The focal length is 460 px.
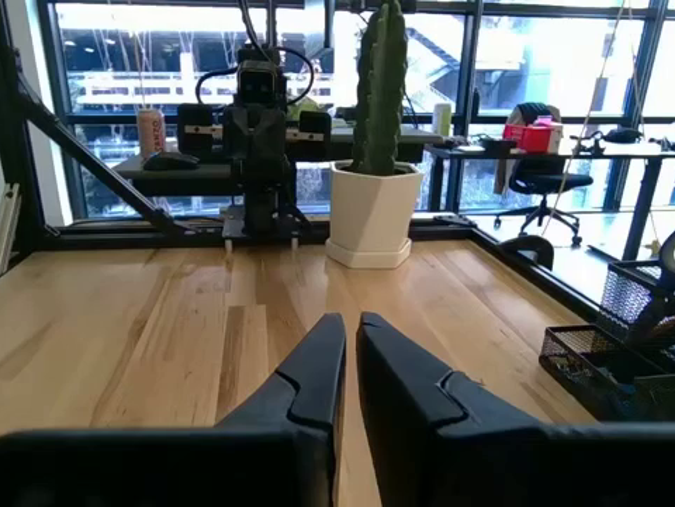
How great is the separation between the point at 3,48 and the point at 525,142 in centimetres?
245.0

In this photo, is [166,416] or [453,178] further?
[453,178]

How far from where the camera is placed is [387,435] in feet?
0.268

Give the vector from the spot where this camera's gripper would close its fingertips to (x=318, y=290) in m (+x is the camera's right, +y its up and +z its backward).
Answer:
(-0.029, -0.029, -0.484)

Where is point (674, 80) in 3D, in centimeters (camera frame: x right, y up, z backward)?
(271.5, 139.4, -384.8)

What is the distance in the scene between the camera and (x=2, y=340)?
444mm

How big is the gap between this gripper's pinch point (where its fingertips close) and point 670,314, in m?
0.375

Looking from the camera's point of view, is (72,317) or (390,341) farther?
(72,317)

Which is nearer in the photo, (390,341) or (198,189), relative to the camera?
(390,341)

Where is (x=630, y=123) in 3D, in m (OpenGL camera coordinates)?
(2.425, 1.079, -3.927)

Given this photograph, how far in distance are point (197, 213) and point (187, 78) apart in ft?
9.037

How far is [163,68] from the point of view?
3.225 meters

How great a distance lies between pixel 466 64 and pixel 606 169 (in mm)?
1469

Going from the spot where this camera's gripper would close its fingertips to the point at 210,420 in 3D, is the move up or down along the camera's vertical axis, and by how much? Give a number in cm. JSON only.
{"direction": "down", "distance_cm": 11.1}

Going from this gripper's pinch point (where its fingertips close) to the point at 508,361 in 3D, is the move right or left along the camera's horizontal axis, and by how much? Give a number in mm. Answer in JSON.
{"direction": "right", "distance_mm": 162}

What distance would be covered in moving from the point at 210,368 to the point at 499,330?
0.312 metres

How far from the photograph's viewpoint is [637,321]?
0.402m

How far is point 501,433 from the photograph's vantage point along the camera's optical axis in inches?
2.24

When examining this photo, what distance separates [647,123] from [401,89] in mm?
4205

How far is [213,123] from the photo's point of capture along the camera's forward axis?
56.0 centimetres

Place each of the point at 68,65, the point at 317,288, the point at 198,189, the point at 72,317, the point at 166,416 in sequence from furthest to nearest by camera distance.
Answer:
the point at 68,65
the point at 198,189
the point at 317,288
the point at 72,317
the point at 166,416

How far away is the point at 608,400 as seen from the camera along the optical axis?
1.212ft

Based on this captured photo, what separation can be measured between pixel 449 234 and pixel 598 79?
3.729 m

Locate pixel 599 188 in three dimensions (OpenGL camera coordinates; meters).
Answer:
(2.175, 0.544, -3.930)

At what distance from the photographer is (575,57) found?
12.165 ft

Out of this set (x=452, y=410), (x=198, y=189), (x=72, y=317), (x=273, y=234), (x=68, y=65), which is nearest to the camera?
(x=452, y=410)

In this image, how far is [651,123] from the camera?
393.7 cm
